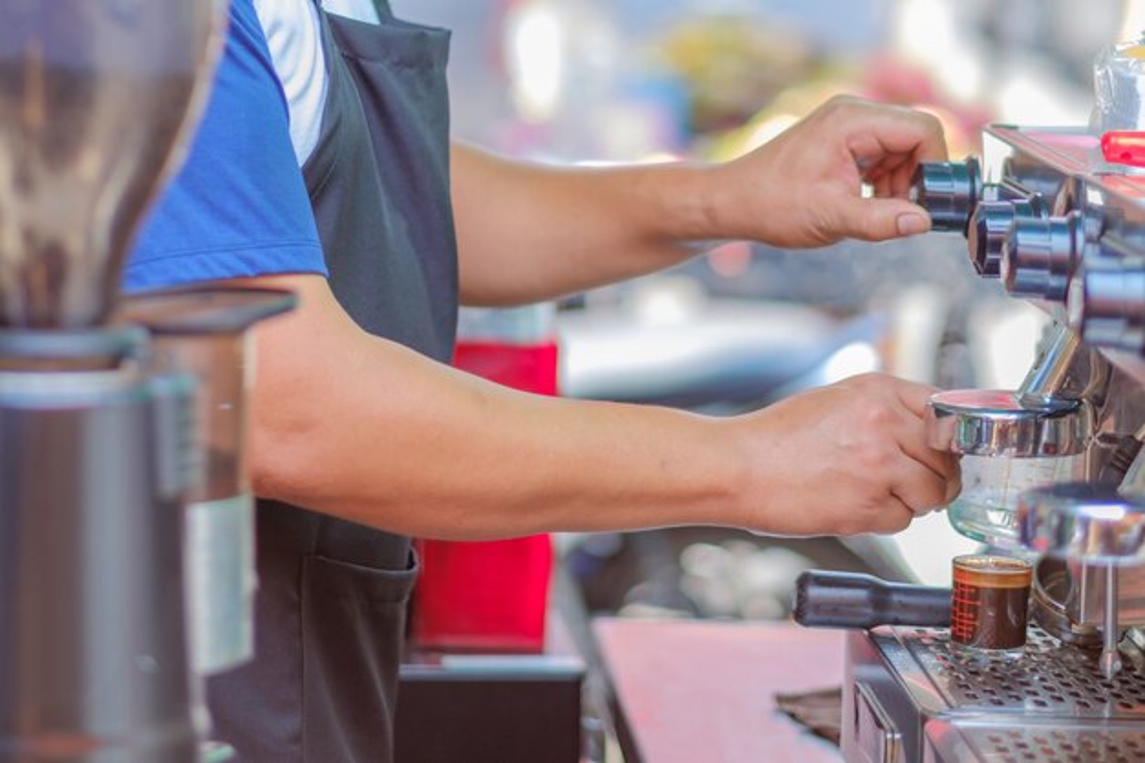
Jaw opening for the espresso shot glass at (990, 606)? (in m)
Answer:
Best guess: 0.05 meters.
